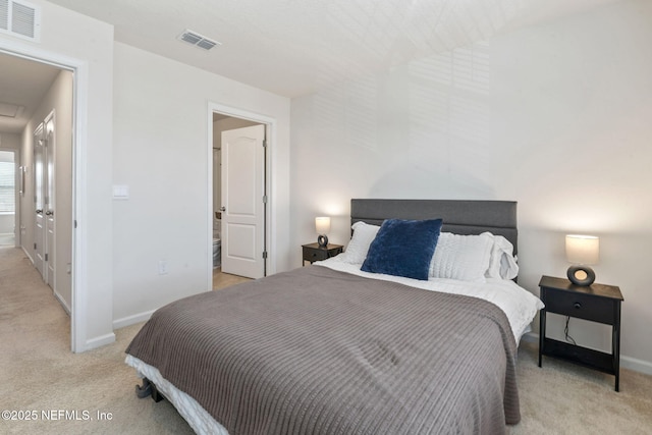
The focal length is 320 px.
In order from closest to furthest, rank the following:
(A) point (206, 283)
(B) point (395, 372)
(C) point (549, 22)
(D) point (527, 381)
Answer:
(B) point (395, 372)
(D) point (527, 381)
(C) point (549, 22)
(A) point (206, 283)

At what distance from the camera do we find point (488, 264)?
2.30m

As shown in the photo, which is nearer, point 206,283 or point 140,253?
point 140,253

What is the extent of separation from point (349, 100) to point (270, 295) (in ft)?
8.25

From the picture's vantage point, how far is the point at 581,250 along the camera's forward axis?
210cm

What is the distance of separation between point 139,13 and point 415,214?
270 centimetres

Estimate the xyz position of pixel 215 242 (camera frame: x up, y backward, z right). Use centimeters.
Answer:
(-40, -500, -174)

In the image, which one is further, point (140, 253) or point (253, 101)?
point (253, 101)

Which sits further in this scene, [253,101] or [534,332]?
[253,101]

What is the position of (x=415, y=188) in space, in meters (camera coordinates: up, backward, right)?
(0.28, -3.10, 0.87)

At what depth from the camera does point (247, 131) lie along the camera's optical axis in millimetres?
4309

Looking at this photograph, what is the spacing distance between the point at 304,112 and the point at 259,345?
11.0 feet

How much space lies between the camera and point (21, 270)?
481 centimetres

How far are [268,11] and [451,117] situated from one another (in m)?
1.73

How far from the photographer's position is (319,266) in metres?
2.71

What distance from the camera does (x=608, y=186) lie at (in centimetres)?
221

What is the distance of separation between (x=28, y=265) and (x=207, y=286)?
13.1ft

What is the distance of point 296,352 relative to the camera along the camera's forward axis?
121 centimetres

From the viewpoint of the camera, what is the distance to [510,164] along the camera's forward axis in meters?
2.58

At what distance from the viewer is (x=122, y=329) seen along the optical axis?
277cm

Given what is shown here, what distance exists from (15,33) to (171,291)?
2264 mm

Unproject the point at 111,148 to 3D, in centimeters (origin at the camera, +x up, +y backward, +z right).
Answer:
(54, -248, -167)

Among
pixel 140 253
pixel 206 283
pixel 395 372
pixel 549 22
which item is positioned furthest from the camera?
pixel 206 283
